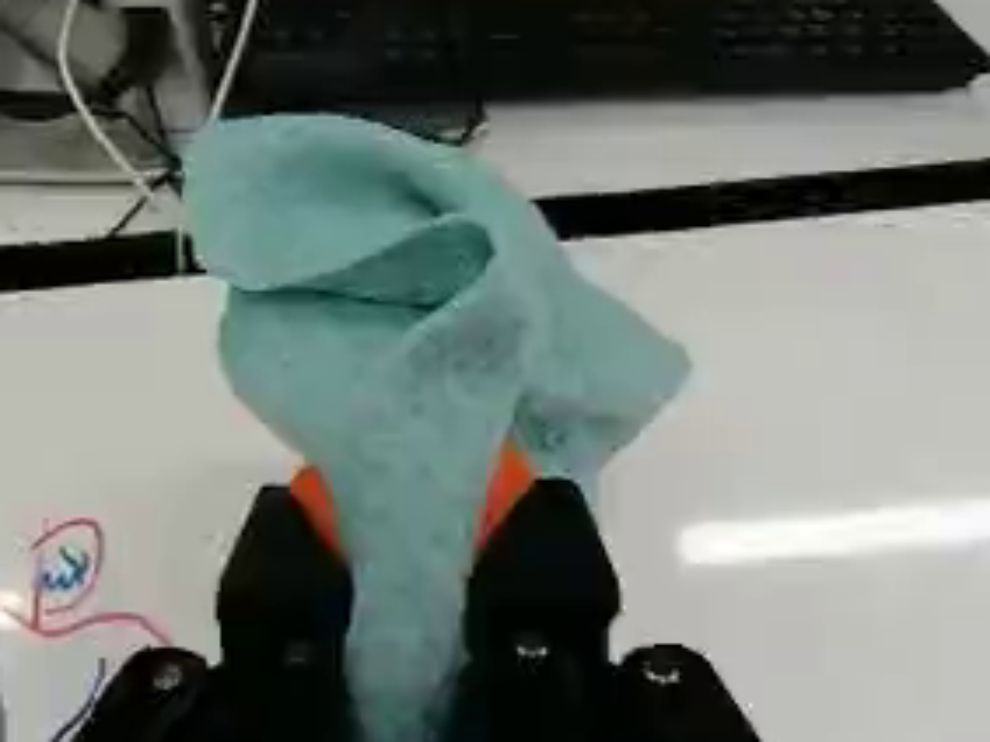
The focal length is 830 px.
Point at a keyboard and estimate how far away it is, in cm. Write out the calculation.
Position in the image: (348, 36)
Opposite edges: (253, 40), (963, 33)
Size in the image = √((963 - 253)² + (40 - 33)²) = 710 px
Actual size ≈ 41.3 cm
Distance = focal length · actual size / size in the image = 830 · 41.3 / 710 = 48.3 cm
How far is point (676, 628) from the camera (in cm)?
31.1
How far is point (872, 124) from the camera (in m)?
0.47
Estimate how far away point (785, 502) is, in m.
0.34
